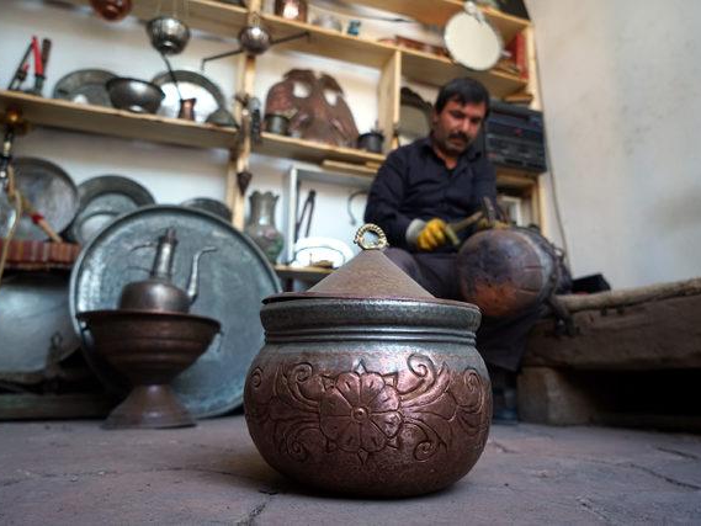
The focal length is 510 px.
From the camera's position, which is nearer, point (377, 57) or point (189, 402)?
point (189, 402)

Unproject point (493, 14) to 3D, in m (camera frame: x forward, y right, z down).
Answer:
(3.52, 0.99, -1.72)

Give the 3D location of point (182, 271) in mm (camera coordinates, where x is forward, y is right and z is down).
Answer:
(2357, -788, 41)

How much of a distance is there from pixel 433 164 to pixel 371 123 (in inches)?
45.1

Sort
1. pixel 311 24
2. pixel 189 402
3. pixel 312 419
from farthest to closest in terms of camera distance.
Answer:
pixel 311 24
pixel 189 402
pixel 312 419

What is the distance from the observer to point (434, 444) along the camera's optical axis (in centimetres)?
78

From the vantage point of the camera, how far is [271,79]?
326 centimetres

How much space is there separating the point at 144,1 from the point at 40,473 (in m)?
2.64

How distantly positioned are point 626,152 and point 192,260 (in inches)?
97.4

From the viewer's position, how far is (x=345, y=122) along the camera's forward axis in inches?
128

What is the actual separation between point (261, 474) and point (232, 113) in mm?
2455

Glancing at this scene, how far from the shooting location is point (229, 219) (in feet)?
9.08

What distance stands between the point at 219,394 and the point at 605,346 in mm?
1600

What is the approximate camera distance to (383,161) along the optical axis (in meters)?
2.72

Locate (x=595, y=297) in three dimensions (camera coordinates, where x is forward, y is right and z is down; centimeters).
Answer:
(204, 98, 14)

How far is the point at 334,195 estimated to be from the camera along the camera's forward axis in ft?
10.8

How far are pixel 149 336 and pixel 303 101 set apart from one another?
6.42 ft

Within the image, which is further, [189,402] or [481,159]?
[481,159]

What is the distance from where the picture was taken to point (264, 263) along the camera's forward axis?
2471mm

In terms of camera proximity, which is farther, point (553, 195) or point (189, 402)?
point (553, 195)

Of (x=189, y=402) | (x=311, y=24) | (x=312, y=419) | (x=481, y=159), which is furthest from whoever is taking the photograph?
(x=311, y=24)

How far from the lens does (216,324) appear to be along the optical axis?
6.40 feet

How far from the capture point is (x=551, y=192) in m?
3.50
